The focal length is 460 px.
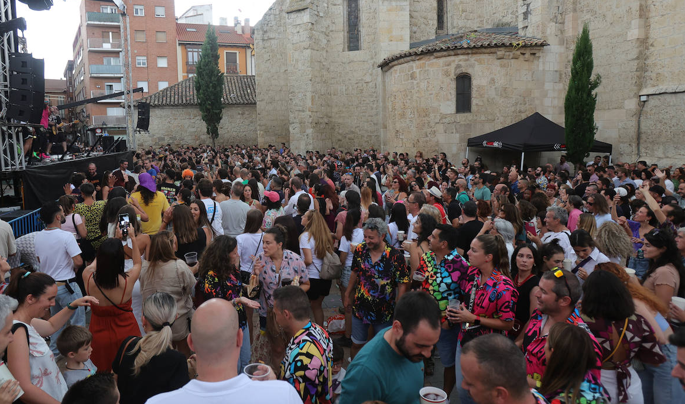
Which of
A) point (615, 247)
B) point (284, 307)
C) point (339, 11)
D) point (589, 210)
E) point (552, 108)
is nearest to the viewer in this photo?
point (284, 307)

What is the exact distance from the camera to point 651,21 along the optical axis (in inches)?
594

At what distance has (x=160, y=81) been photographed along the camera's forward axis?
4509 centimetres

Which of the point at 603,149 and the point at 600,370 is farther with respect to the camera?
the point at 603,149

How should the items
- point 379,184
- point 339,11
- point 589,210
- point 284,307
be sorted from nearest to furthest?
point 284,307, point 589,210, point 379,184, point 339,11

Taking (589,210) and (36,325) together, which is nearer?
(36,325)

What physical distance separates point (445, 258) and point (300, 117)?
68.2 feet

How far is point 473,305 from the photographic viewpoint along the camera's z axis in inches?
153

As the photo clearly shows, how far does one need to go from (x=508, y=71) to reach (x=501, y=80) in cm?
43

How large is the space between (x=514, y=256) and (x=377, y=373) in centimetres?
271

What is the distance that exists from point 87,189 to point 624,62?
1677cm

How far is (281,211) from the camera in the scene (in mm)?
7002

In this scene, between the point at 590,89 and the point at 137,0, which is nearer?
the point at 590,89

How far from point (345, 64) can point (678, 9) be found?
1431 centimetres

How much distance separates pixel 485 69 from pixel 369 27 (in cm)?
872

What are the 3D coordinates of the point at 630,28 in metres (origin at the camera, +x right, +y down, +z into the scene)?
(9.45, -5.69, 15.48)

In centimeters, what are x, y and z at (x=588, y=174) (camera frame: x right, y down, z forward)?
(579, -66, 1113)

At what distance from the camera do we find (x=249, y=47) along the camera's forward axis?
51.2 meters

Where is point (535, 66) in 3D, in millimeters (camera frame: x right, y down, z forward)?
(7159, -5052, 17378)

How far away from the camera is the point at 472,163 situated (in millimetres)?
17457

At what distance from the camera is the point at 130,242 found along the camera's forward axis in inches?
202

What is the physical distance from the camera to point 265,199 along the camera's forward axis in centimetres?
798

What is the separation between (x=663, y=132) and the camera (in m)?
14.8
